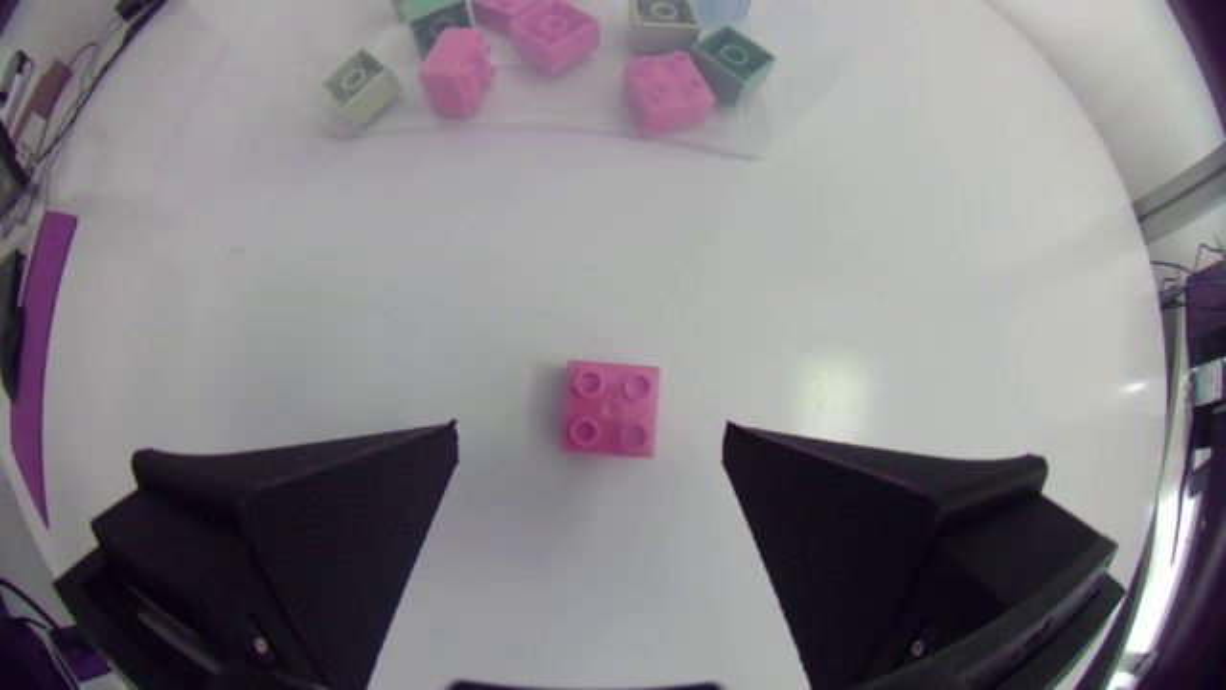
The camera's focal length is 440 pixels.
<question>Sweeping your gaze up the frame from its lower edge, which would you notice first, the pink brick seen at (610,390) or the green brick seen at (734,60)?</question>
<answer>the pink brick</answer>
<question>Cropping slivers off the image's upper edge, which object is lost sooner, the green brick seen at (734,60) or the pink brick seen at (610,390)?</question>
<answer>the green brick</answer>
